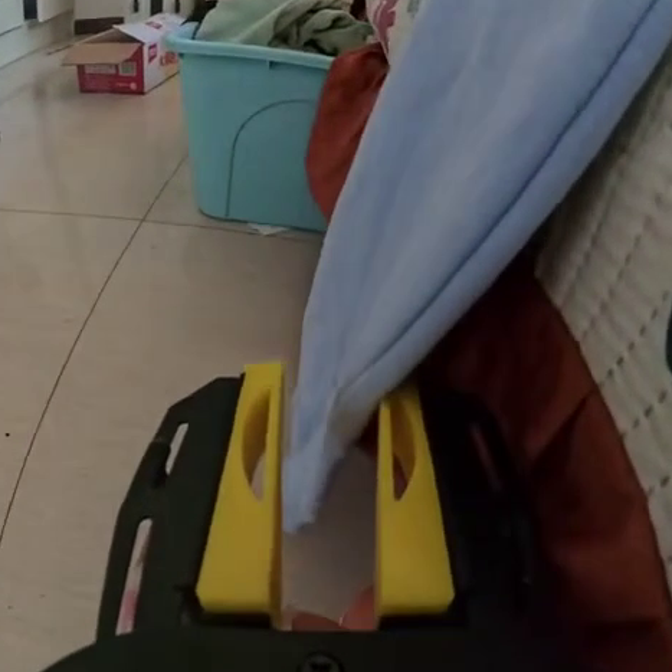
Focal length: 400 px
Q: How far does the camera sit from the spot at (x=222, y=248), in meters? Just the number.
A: 0.559
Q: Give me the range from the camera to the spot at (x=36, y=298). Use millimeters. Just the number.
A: 427
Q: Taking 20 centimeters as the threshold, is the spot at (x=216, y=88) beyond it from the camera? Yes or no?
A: yes
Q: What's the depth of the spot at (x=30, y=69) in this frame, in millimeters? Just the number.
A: 1063
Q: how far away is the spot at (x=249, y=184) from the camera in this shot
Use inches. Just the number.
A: 21.5
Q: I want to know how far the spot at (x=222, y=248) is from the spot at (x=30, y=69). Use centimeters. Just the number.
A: 142.6
